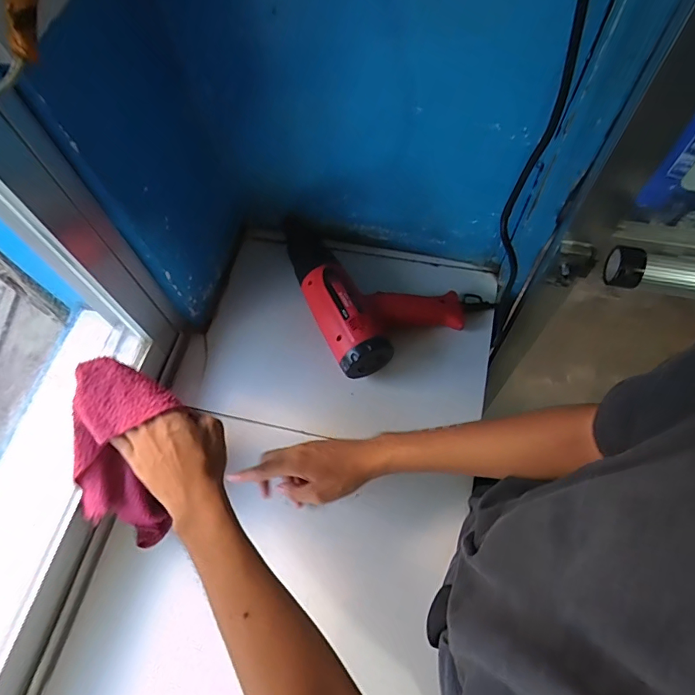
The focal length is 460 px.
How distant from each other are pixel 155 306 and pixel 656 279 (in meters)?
0.568

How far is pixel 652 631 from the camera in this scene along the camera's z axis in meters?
0.204

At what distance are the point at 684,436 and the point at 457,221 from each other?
0.456 m

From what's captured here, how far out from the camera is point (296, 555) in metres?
0.541

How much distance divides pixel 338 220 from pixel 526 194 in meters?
0.262

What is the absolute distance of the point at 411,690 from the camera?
18.86 inches

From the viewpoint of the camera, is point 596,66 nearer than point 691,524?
No

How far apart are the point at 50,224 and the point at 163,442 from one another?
8.25 inches

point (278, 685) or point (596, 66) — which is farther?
point (596, 66)

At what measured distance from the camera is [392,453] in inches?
19.24

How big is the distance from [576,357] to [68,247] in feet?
5.270

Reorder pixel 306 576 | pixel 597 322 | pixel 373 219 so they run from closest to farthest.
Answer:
pixel 306 576, pixel 373 219, pixel 597 322

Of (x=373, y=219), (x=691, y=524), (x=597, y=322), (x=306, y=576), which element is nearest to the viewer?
(x=691, y=524)

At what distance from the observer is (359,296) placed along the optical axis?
2.002 ft

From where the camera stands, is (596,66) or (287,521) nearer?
(596,66)

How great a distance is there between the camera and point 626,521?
24.9 centimetres

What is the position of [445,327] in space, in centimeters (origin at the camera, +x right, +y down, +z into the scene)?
(13.5, -2.7, 63.7)

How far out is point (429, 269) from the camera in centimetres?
71.3

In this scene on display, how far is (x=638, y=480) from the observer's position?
0.820 feet

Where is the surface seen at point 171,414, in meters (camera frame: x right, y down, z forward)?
(-0.166, 0.063, 0.438)

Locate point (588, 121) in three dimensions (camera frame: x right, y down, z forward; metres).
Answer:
(0.228, -0.214, 0.439)

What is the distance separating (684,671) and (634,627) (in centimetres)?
3.5

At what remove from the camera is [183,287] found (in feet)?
1.969
